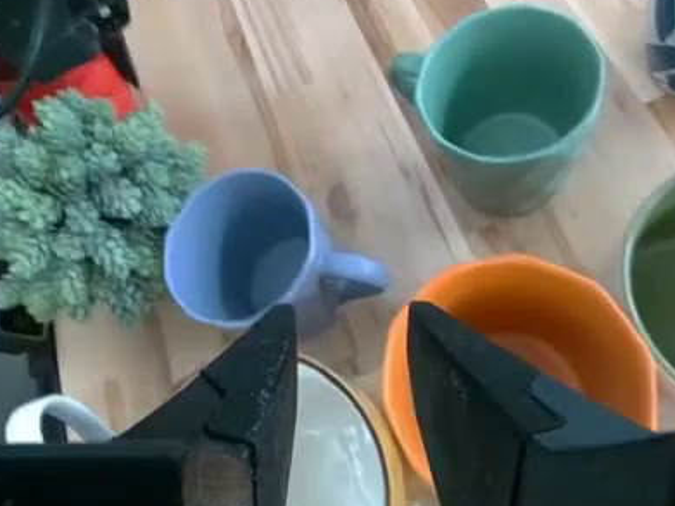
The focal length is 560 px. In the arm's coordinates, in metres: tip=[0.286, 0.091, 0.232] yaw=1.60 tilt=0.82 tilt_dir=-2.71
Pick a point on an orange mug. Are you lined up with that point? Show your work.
Orange mug: at (530, 304)
Going straight down, the gripper lands at: (486, 412)
Gap right in the picture ≈ 0.031 m
Gap up in the picture ≈ 0.034 m
Picture right, in the arm's axes = (cos(yaw), sin(yaw)) = (cos(1.60), sin(1.60)) = (-0.029, 1.000)
Picture up, in the arm's axes = (-sin(yaw), cos(yaw)) = (-1.000, -0.029)
Move = gap right * picture right + gap up * picture up = 0.031 * (-0.029, 1.000) + 0.034 * (-1.000, -0.029) = (-0.035, 0.030) m
New position = tip + move = (0.286, 0.091) + (-0.035, 0.030) = (0.251, 0.121) m
Distance to move = sqrt((-0.035)^2 + 0.030^2) = 0.046 m
Lined up (within 0.02 m)? 0.046 >= 0.02, so no
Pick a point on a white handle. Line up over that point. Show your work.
White handle: at (56, 404)
Going straight down, the gripper lands at: (486, 412)
Gap right in the picture ≈ -0.183 m
Gap up in the picture ≈ -0.002 m
Picture right, in the arm's axes = (cos(yaw), sin(yaw)) = (cos(1.60), sin(1.60)) = (-0.029, 1.000)
Picture up, in the arm's axes = (-sin(yaw), cos(yaw)) = (-1.000, -0.029)
Move = gap right * picture right + gap up * picture up = -0.183 * (-0.029, 1.000) + (-0.002) * (-1.000, -0.029) = (0.007, -0.183) m
New position = tip + move = (0.286, 0.091) + (0.007, -0.183) = (0.293, -0.092) m
Distance to move = sqrt(0.007^2 + (-0.183)^2) = 0.183 m
Lined up before the move (within 0.02 m)? 0.183 >= 0.02, so no
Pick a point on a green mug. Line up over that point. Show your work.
Green mug: at (504, 82)
Going straight down, the gripper lands at: (486, 412)
Gap right in the picture ≈ 0.035 m
Gap up in the picture ≈ 0.183 m
Picture right, in the arm's axes = (cos(yaw), sin(yaw)) = (cos(1.60), sin(1.60)) = (-0.029, 1.000)
Picture up, in the arm's axes = (-sin(yaw), cos(yaw)) = (-1.000, -0.029)
Move = gap right * picture right + gap up * picture up = 0.035 * (-0.029, 1.000) + 0.183 * (-1.000, -0.029) = (-0.184, 0.030) m
New position = tip + move = (0.286, 0.091) + (-0.184, 0.030) = (0.102, 0.121) m
Distance to move = sqrt((-0.184)^2 + 0.030^2) = 0.186 m
Lined up before the move (within 0.02 m)? 0.186 >= 0.02, so no
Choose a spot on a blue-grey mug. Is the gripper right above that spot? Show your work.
Blue-grey mug: at (254, 258)
Going straight down, the gripper lands at: (486, 412)
Gap right in the picture ≈ -0.137 m
Gap up in the picture ≈ 0.101 m
Picture right, in the arm's axes = (cos(yaw), sin(yaw)) = (cos(1.60), sin(1.60)) = (-0.029, 1.000)
Picture up, in the arm's axes = (-sin(yaw), cos(yaw)) = (-1.000, -0.029)
Move = gap right * picture right + gap up * picture up = -0.137 * (-0.029, 1.000) + 0.101 * (-1.000, -0.029) = (-0.097, -0.140) m
New position = tip + move = (0.286, 0.091) + (-0.097, -0.140) = (0.189, -0.049) m
Distance to move = sqrt((-0.097)^2 + (-0.140)^2) = 0.170 m
Lined up (within 0.02 m)? 0.170 >= 0.02, so no
